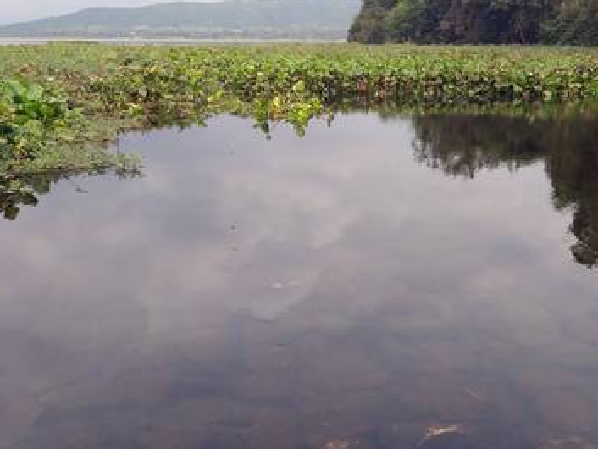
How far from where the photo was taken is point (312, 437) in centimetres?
390

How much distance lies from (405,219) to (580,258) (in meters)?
2.12

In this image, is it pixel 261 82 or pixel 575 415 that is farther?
pixel 261 82

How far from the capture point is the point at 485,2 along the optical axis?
5054 centimetres

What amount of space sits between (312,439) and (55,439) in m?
1.41

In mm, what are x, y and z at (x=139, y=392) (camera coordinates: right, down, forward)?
(-977, 1032, 4450)

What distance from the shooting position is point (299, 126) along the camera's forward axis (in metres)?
15.8

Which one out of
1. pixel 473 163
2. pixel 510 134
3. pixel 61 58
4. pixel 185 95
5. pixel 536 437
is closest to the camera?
pixel 536 437

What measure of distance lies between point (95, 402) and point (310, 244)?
342 centimetres

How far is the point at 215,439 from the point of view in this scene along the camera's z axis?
391 cm

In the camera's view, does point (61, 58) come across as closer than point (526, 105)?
No

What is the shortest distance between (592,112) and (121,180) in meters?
13.0

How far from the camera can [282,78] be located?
71.8 ft

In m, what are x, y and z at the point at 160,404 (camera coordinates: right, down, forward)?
(-0.83, 1.07, 4.30)

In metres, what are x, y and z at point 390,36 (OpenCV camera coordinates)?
(7.72, -15.73, 61.63)

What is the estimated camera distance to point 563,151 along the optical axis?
1311 cm

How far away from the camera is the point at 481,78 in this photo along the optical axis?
22119 millimetres

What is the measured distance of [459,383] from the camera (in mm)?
4468

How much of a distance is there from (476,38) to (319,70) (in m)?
33.2

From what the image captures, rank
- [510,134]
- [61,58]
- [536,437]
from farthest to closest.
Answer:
[61,58] > [510,134] > [536,437]

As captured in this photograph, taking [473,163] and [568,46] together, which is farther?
[568,46]

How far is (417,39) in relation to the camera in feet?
187

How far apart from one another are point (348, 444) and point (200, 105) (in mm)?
16363
